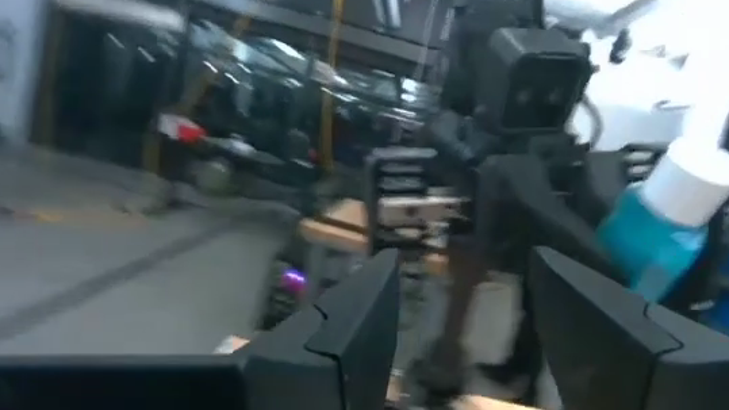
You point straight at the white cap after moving 8 cm right and 1 cm up.
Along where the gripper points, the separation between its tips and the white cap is 5 cm.
